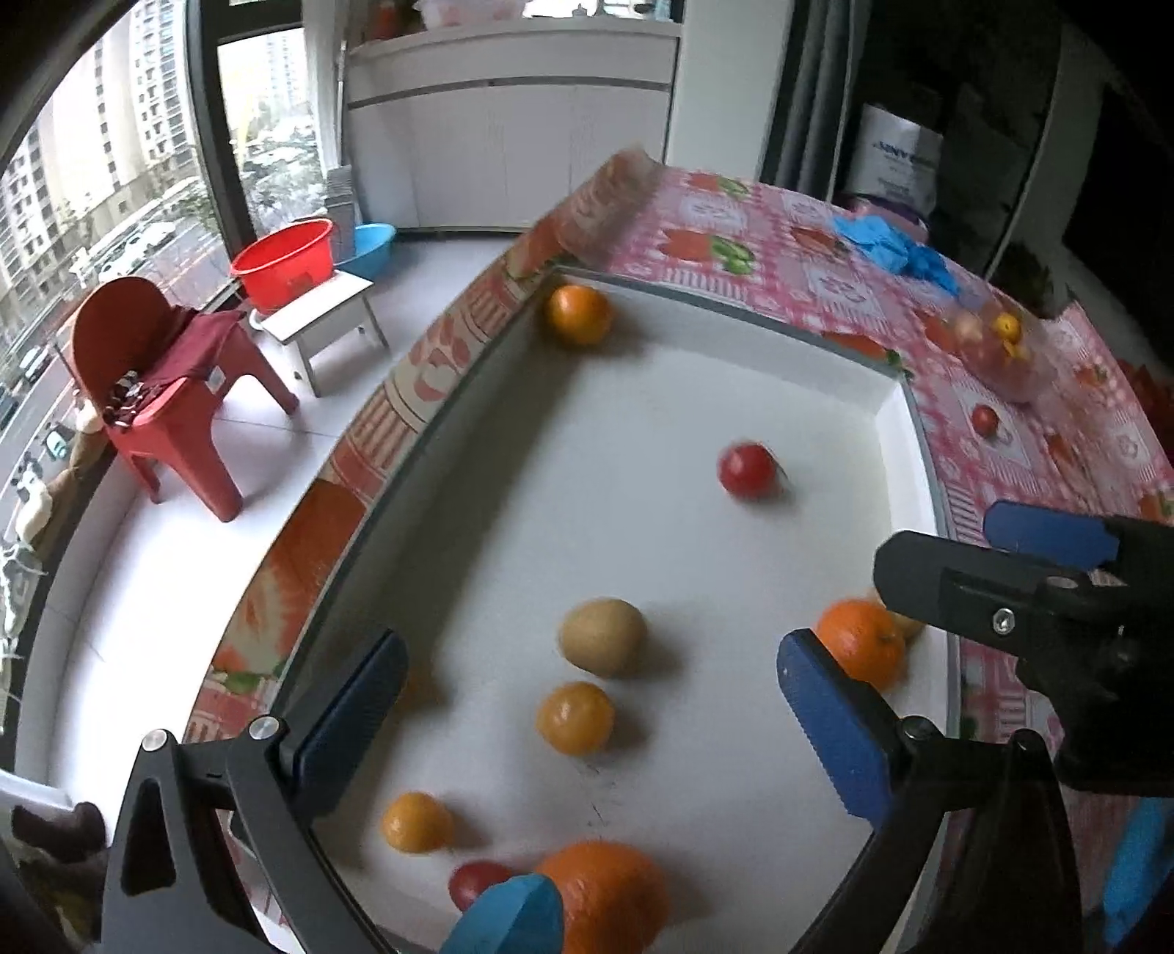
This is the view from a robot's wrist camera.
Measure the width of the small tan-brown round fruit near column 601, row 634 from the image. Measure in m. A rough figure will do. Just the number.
0.02
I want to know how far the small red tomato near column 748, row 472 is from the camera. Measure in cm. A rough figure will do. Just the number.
18
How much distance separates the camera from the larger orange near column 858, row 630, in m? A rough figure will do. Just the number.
0.13
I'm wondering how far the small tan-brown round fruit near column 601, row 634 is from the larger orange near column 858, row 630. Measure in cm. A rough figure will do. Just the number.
8
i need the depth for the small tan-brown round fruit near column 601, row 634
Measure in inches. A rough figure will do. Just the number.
5
